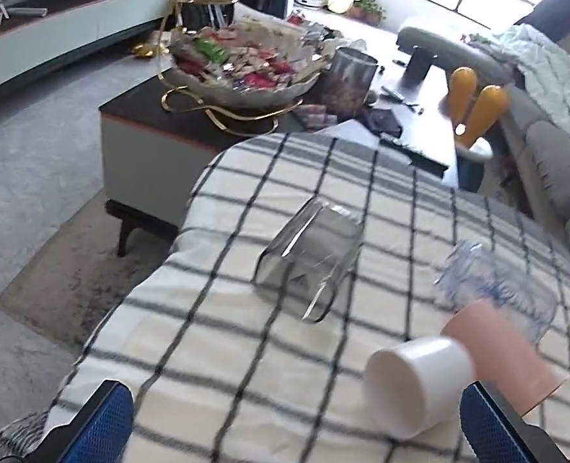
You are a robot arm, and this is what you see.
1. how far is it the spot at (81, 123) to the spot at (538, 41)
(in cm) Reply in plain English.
Between the spot at (81, 123) and the spot at (538, 41), the distance is 279.7 cm.
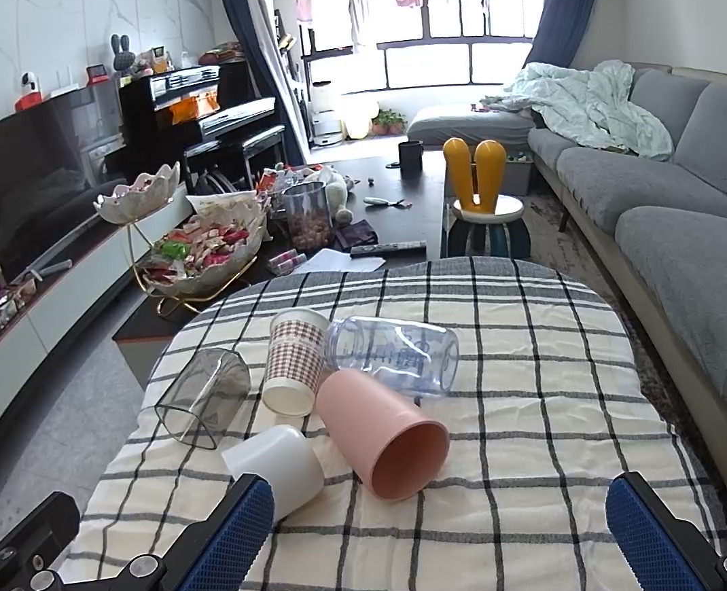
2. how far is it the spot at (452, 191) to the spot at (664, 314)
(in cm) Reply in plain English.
Between the spot at (452, 191) and the spot at (664, 314), the distance is 85.6 cm.
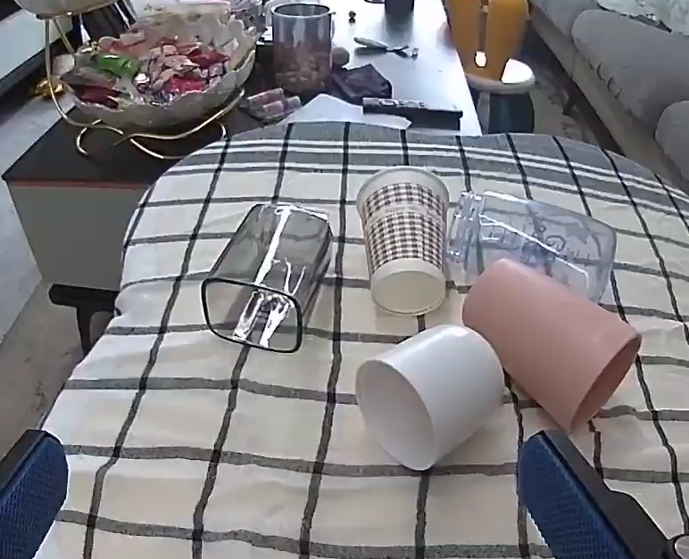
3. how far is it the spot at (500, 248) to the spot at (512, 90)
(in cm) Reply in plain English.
Between the spot at (500, 248) and the spot at (512, 90), the distance is 119.4 cm.
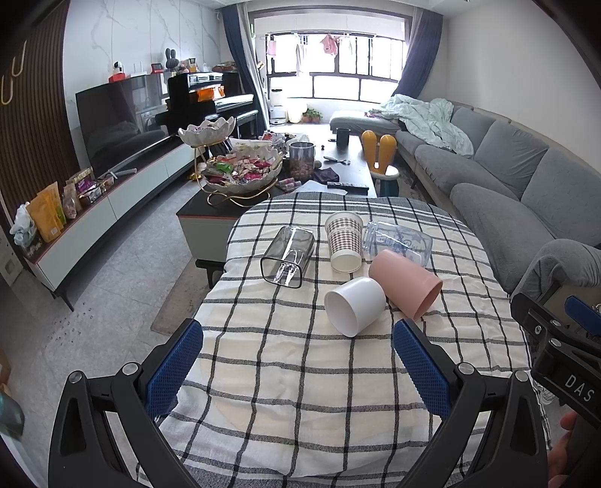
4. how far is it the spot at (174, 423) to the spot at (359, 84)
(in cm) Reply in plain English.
Between the spot at (174, 423) and the spot at (359, 84), the distance is 511.6 cm.
